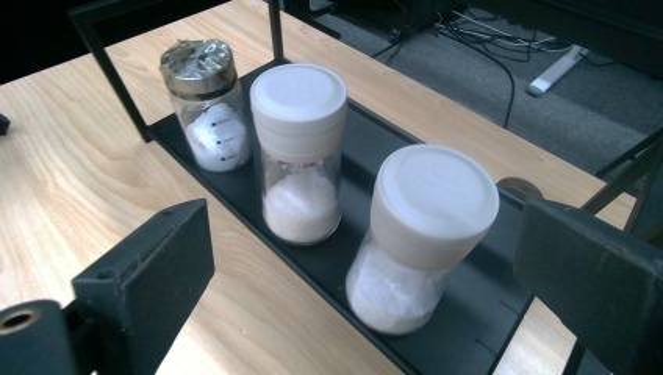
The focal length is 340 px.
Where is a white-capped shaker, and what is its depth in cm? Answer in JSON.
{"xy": [419, 235], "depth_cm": 15.1}
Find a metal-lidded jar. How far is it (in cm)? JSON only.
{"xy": [207, 100], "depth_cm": 27.3}
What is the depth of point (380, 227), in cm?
16.7
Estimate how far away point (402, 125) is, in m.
0.41
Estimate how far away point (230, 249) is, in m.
0.30
